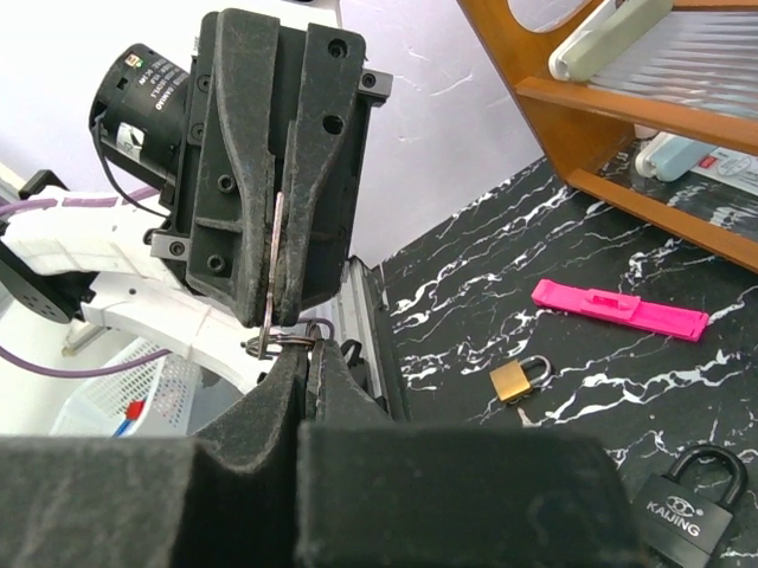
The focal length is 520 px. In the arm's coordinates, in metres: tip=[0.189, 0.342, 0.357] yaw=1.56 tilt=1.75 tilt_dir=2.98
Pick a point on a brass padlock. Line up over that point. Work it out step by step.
Brass padlock: at (513, 385)
Spot straight below the gripper: (311, 349)
Gap right in the picture ≈ -0.016 m, after correcting for the viewing angle (in raw pixels, the point is right of the landing spot)
Gap up in the picture ≈ 0.227 m, after correcting for the viewing angle (in raw pixels, the point is below the landing spot)
Picture right, in the arm's axes = (cos(yaw), sin(yaw)) = (cos(1.56), sin(1.56)) = (0.011, 1.000)
Picture up, in the arm's axes = (-sin(yaw), cos(yaw)) = (-1.000, 0.011)
Move = gap right × picture right + gap up × picture up = -0.016 × (0.011, 1.000) + 0.227 × (-1.000, 0.011) = (-0.227, -0.014) m
Target = tip + move = (0.189, 0.342) + (-0.227, -0.014) = (-0.038, 0.328) m
Length of the move = √((-0.227)² + (-0.014)²) = 0.227 m
Already lined up (within 0.02 m)? 0.227 ≥ 0.02, so no
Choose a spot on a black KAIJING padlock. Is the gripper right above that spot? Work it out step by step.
Black KAIJING padlock: at (683, 521)
Spot straight below the gripper: (311, 349)
Gap right in the picture ≈ 0.056 m
Gap up in the picture ≈ 0.061 m, after correcting for the viewing angle (in raw pixels, the point is below the landing spot)
Picture right, in the arm's axes = (cos(yaw), sin(yaw)) = (cos(1.56), sin(1.56)) = (0.011, 1.000)
Picture up, in the arm's axes = (-sin(yaw), cos(yaw)) = (-1.000, 0.011)
Move = gap right × picture right + gap up × picture up = 0.056 × (0.011, 1.000) + 0.061 × (-1.000, 0.011) = (-0.060, 0.057) m
Target = tip + move = (0.189, 0.342) + (-0.060, 0.057) = (0.129, 0.399) m
Length of the move = √((-0.060)² + 0.057²) = 0.083 m
Lined up (within 0.02 m)? 0.083 ≥ 0.02, so no
